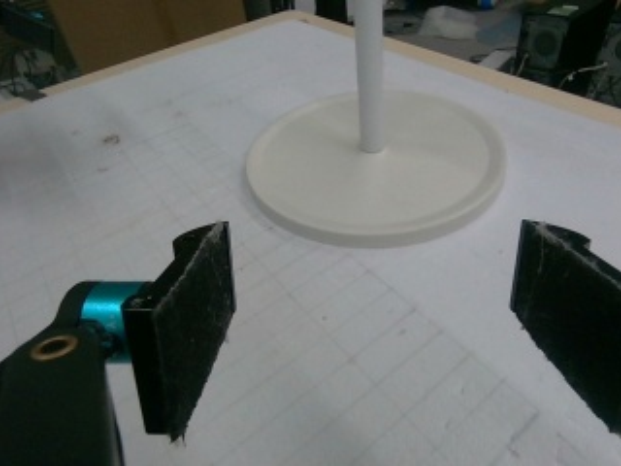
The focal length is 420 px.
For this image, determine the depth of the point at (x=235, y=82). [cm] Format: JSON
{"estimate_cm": 50.1}

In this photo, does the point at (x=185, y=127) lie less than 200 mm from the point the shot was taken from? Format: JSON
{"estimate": false}

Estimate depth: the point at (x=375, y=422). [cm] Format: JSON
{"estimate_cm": 19.5}

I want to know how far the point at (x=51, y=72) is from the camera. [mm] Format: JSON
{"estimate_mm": 1971}

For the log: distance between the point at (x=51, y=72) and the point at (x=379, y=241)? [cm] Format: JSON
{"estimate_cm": 222.1}

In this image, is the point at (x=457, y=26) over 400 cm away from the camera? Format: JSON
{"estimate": false}

